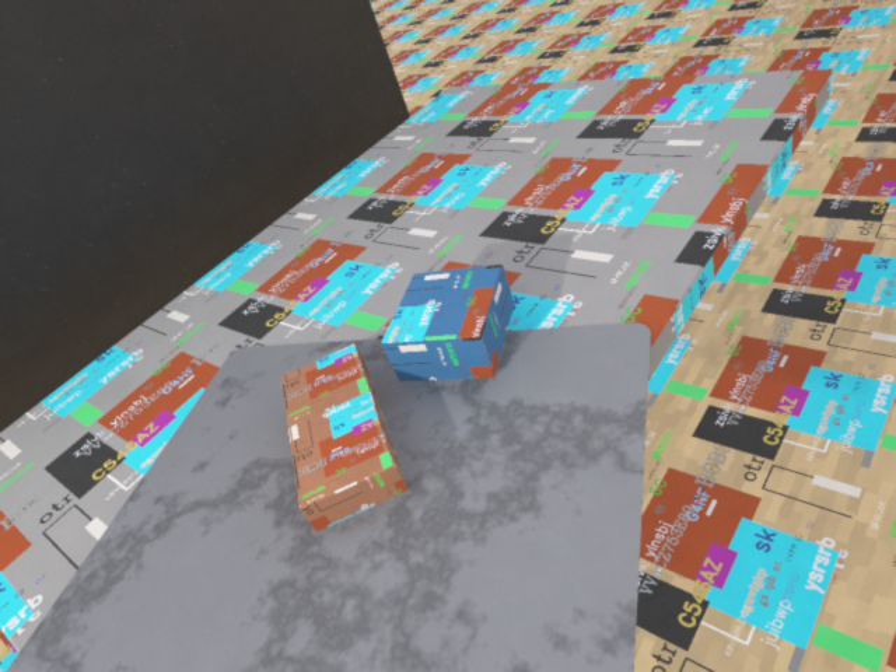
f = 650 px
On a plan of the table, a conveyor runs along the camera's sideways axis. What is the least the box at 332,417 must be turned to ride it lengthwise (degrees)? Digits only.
73
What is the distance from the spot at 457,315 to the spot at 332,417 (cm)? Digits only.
12.2
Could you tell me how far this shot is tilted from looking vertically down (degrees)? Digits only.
53
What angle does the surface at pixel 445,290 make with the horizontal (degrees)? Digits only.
0
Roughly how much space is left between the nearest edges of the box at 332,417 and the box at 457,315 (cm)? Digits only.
2.2
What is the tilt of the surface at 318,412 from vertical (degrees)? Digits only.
90
